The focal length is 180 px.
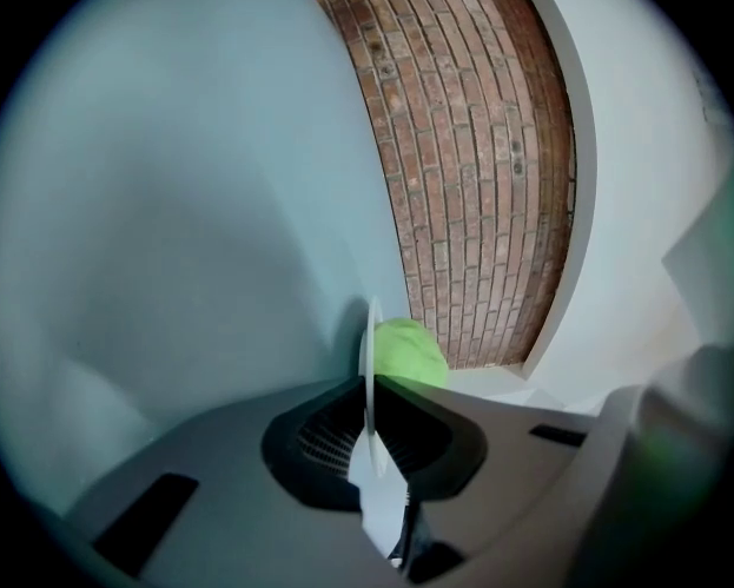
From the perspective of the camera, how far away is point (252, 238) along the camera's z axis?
7.4 cm

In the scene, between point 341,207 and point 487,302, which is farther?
point 487,302

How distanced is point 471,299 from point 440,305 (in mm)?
137

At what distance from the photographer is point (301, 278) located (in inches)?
4.28

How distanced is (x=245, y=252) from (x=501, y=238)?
2.326ft

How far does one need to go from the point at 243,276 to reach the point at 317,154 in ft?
0.43

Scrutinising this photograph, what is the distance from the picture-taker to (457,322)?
759mm

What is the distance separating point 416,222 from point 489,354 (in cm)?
83.3

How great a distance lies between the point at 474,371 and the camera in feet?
3.04

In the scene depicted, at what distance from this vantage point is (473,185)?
1.459 feet

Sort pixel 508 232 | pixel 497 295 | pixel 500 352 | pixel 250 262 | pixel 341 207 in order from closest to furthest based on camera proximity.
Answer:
1. pixel 250 262
2. pixel 341 207
3. pixel 508 232
4. pixel 497 295
5. pixel 500 352

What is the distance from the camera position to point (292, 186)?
0.10 m

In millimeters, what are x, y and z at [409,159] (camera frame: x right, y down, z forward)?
(125, -397, 441)

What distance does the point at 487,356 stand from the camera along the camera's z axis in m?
0.86

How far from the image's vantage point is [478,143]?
368 millimetres

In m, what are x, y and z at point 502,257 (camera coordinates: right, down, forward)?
(0.499, -0.134, 0.552)

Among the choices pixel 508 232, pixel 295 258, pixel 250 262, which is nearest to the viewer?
pixel 250 262

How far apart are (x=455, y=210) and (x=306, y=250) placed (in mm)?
558

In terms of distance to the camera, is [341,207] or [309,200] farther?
[341,207]

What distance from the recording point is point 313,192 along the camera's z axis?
12.6 centimetres

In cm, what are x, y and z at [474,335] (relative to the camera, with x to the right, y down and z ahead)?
(52.9, 20.5, 78.6)

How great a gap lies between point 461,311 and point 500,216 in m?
0.42

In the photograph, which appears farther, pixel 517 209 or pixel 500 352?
pixel 500 352
